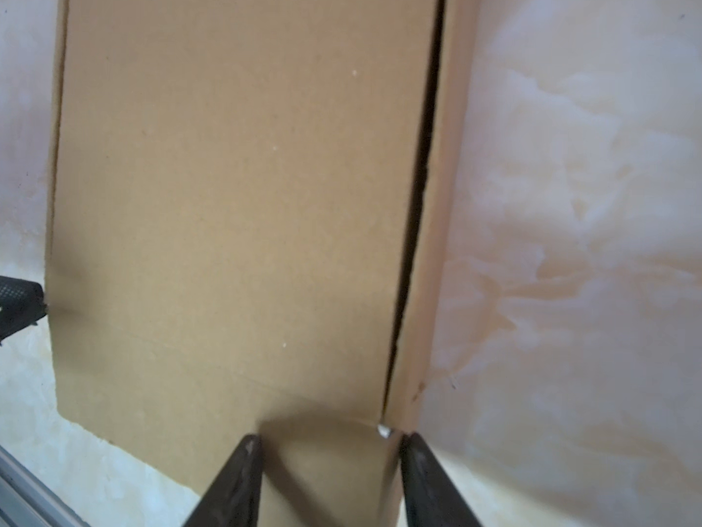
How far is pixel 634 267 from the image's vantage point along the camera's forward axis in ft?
0.345

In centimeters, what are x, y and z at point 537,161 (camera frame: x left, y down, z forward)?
(-6.1, -3.2, 11.3)

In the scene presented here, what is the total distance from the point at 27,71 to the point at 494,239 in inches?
12.65

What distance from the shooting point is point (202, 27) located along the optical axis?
9.8 centimetres

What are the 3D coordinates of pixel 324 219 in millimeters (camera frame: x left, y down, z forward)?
(7, -10, 83)

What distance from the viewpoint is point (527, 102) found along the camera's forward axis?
0.374ft

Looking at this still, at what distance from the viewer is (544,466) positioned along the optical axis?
0.114 meters

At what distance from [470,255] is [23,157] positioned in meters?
0.306

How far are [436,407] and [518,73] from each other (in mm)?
113

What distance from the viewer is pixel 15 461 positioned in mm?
235

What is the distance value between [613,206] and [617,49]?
0.044m

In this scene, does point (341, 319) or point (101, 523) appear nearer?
point (341, 319)

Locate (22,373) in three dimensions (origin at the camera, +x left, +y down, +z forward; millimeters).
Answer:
(245, 77, 228)

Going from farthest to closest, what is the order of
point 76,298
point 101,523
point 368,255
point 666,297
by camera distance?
point 101,523, point 76,298, point 666,297, point 368,255

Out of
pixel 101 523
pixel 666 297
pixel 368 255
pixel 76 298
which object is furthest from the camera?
pixel 101 523

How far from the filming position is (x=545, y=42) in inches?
4.40

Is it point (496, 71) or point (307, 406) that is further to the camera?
point (496, 71)

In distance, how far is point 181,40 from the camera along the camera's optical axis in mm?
100

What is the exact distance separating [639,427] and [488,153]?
0.302 feet

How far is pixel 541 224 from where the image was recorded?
0.372 feet

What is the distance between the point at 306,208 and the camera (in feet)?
0.278

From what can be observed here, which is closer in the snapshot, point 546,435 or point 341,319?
point 341,319

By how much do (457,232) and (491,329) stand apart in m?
0.034
